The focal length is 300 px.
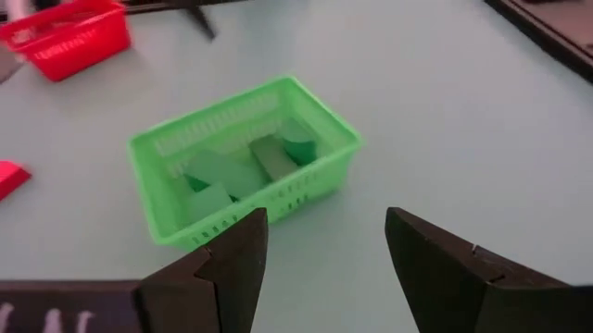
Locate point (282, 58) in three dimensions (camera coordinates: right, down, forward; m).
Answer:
(-0.021, -0.144, 0.393)

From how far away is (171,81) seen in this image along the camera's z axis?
0.383 meters

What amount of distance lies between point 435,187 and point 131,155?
0.237m

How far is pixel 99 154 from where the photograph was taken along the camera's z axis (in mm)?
309

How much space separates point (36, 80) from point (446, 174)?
0.533 meters

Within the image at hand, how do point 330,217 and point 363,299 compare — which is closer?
point 363,299

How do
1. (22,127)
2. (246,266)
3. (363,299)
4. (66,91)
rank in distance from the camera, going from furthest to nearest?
(66,91), (22,127), (363,299), (246,266)

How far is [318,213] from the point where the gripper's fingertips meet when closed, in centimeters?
13.3

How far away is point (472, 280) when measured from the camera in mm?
61

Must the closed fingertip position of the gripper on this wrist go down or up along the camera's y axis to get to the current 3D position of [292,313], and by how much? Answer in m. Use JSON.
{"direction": "down", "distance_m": 0.076}

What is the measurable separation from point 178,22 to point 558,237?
560 mm

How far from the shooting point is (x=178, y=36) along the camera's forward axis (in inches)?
18.19

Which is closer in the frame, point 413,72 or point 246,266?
point 246,266

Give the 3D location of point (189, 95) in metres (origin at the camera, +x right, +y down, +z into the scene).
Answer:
(-0.131, -0.088, 0.361)

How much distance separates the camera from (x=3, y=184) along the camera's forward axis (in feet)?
0.906

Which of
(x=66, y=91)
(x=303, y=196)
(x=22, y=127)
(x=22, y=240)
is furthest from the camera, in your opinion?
(x=66, y=91)

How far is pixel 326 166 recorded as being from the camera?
0.210 metres

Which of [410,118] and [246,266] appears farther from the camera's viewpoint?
[410,118]

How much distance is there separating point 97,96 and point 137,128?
101mm

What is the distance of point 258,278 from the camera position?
0.088m

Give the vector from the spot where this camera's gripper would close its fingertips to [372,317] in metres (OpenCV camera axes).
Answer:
(0.037, 0.076, 0.078)

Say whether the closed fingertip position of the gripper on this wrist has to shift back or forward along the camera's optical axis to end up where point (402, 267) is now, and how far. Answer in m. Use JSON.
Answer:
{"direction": "back", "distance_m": 0.018}

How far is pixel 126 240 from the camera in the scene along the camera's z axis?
0.786 feet

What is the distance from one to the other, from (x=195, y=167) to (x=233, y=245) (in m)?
0.192

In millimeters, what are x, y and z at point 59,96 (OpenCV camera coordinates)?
(-310, -93, 384)

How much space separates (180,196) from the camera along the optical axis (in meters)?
0.252

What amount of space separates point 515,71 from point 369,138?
198mm
